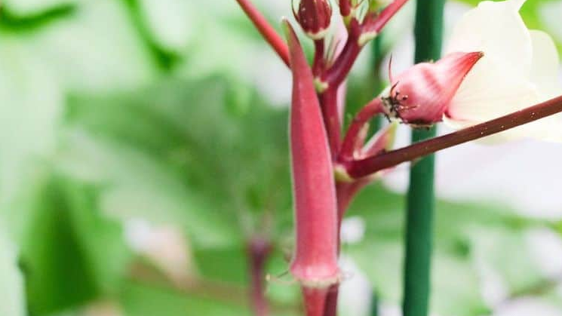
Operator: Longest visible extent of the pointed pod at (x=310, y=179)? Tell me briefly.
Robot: 9.6 centimetres end to end.
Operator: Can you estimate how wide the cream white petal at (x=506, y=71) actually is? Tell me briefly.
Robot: Roughly 5.1 centimetres.
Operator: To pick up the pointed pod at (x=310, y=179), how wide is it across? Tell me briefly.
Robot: I'd estimate 1.4 centimetres.
